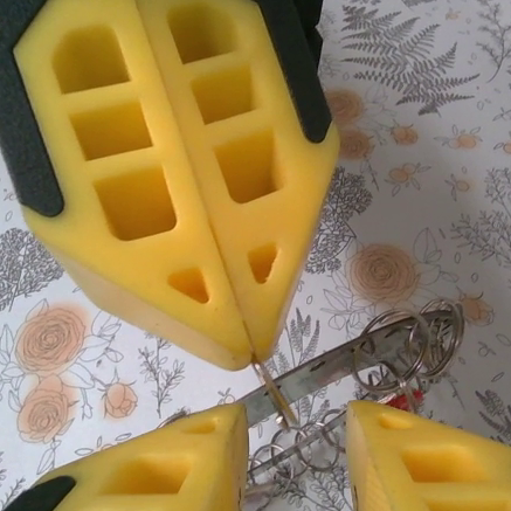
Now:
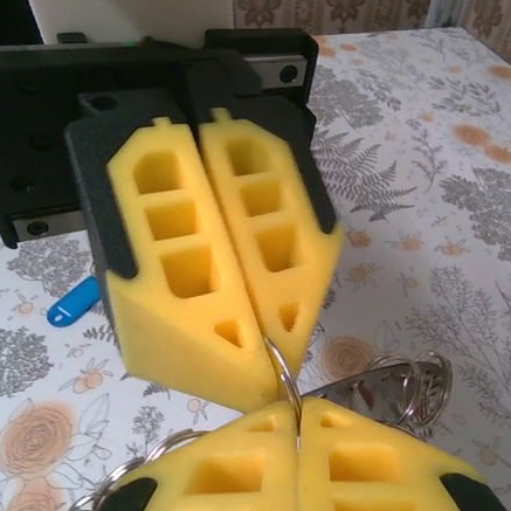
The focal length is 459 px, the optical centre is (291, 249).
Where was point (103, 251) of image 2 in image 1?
moved
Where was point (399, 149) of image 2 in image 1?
[462, 29]
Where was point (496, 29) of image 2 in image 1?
out of view
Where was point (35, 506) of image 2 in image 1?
[49, 402]
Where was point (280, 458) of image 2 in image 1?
on the gripper
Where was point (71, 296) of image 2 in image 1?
hidden
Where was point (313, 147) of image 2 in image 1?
[358, 30]
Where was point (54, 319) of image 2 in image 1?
hidden
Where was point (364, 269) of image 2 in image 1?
[407, 169]
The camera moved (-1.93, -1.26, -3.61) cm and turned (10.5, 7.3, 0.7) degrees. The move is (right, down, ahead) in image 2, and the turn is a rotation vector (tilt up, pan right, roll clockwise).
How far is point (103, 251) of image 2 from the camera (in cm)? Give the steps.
Match in image 1: it moved, so can't triangulate
Depth ≈ 8.8 cm
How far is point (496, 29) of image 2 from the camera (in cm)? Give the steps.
Match in image 1: out of view, so can't triangulate
Depth ≈ 69.8 cm
